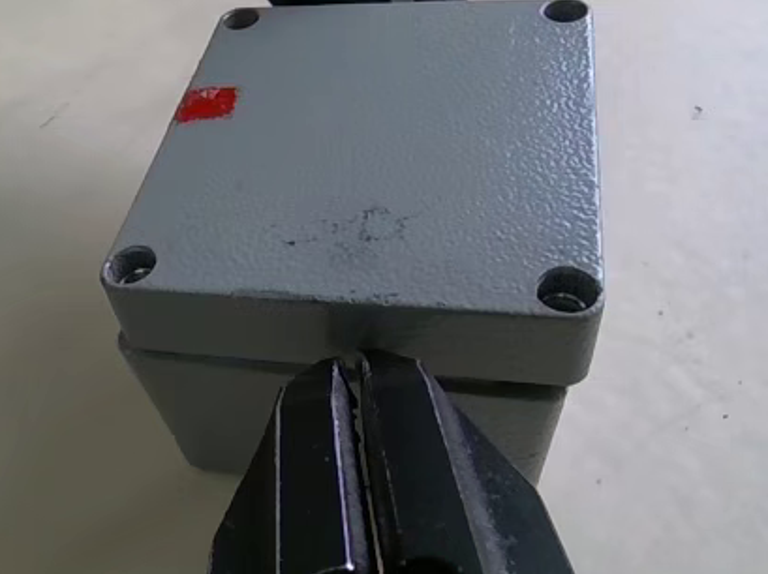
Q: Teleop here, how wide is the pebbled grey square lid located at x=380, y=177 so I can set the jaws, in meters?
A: 0.068 meters
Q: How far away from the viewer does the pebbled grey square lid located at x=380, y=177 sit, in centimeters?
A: 11.0 centimeters
